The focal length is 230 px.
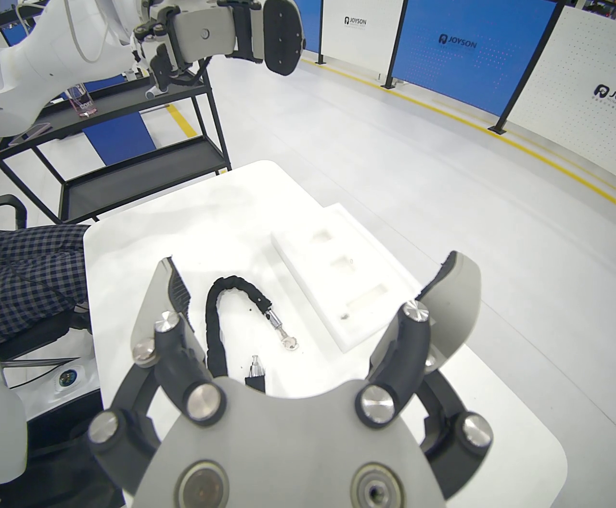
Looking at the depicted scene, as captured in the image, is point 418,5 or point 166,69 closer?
point 166,69

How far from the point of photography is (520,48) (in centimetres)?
166.8

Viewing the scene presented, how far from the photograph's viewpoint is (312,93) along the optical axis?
270.1 centimetres

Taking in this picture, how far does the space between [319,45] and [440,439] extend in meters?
4.518

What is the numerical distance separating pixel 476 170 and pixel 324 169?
4.018 ft

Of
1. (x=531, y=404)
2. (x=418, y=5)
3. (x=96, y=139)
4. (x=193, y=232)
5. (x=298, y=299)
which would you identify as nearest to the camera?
(x=298, y=299)

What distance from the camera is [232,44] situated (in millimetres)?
214

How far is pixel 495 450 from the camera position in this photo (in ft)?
1.031

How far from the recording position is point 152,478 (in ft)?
0.142

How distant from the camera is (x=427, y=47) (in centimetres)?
227.0

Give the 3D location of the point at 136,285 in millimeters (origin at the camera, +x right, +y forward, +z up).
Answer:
(-362, 500, -90)

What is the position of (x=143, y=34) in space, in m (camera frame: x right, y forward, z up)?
(-0.133, 0.180, 0.181)

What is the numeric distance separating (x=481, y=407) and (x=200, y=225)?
0.705m

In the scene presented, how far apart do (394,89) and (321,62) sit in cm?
134.6

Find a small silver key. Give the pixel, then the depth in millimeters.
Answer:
(290, 343), 426 millimeters

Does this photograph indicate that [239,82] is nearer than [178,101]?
No

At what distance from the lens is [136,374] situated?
74 mm

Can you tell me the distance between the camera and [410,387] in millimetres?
62
